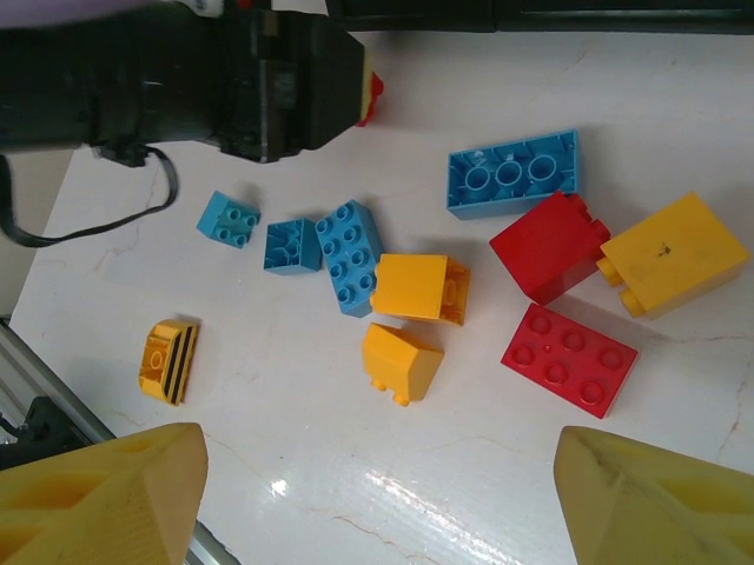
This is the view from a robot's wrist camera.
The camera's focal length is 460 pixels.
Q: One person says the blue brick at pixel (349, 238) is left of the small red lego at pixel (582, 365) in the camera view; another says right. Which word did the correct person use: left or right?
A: left
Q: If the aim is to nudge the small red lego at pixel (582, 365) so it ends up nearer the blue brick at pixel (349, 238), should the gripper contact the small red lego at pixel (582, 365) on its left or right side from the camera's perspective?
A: right
